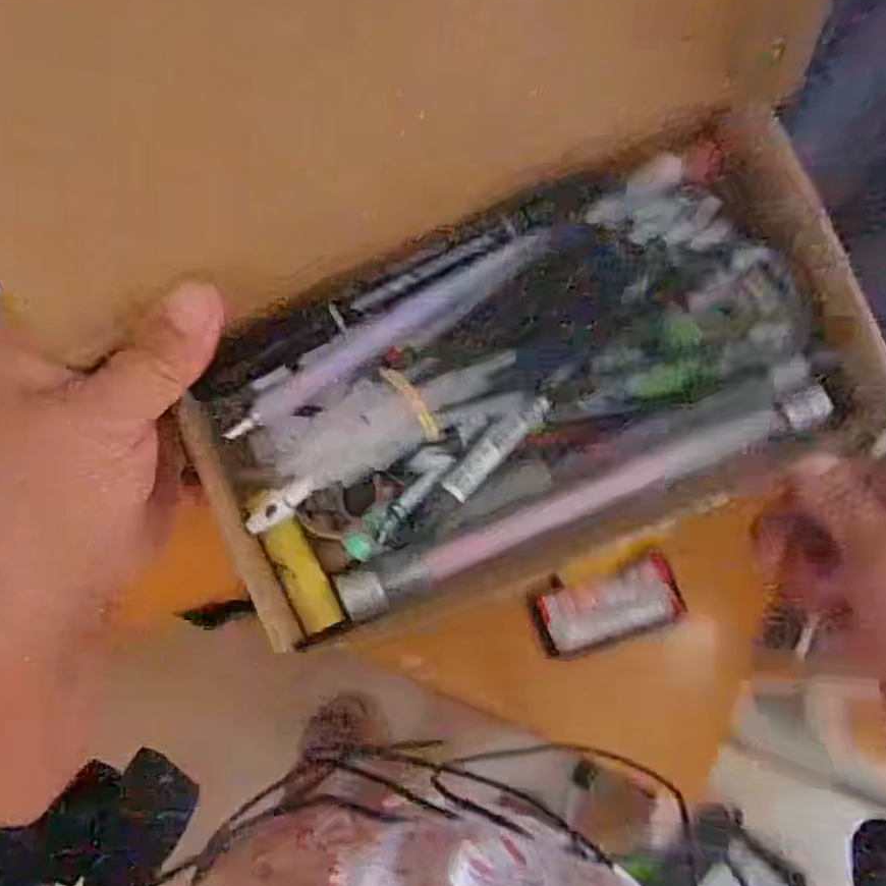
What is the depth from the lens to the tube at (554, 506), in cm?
24.2
